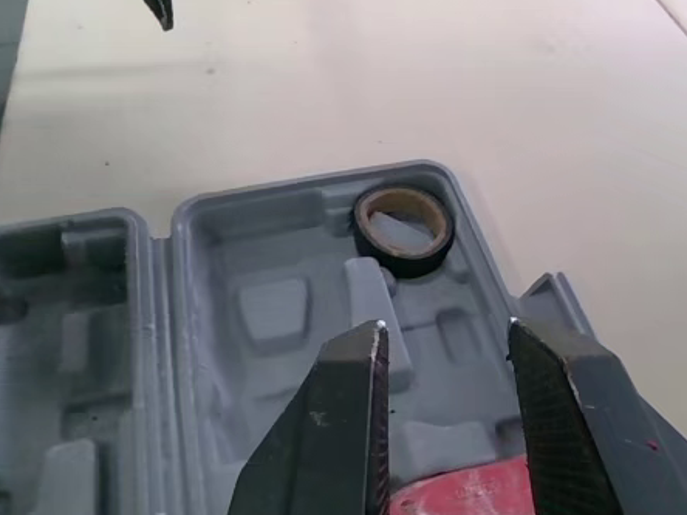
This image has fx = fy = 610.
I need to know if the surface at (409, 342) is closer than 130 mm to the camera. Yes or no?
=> No
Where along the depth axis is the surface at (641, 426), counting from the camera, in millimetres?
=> 63 mm from the camera.
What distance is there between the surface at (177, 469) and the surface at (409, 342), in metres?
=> approx 0.091 m
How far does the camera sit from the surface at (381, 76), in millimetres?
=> Maybe 336 mm.
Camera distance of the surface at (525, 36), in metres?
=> Looks like 0.356 m.
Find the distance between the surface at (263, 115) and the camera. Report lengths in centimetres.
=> Close to 32.1 cm.
